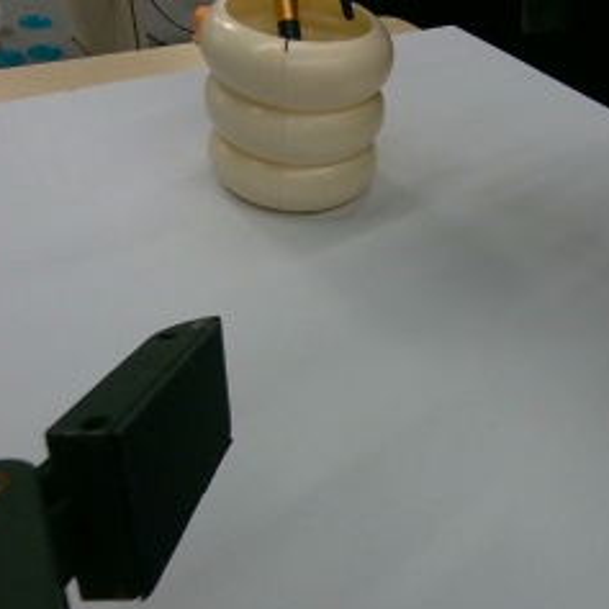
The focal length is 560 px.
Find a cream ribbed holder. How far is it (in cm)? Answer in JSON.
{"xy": [294, 96], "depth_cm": 27.8}
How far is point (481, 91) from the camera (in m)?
0.504
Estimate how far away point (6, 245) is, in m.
0.282
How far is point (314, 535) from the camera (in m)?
0.204
